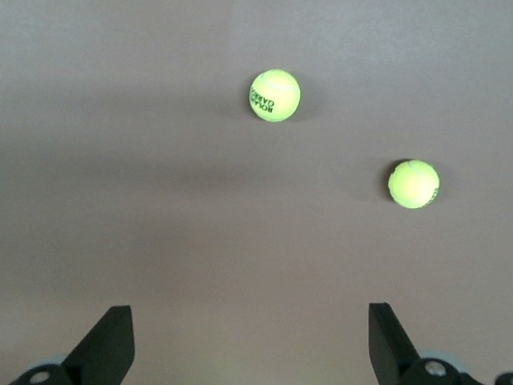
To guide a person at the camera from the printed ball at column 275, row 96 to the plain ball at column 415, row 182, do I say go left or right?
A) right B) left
A
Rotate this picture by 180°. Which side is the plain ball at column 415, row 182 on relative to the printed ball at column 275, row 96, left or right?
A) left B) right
A
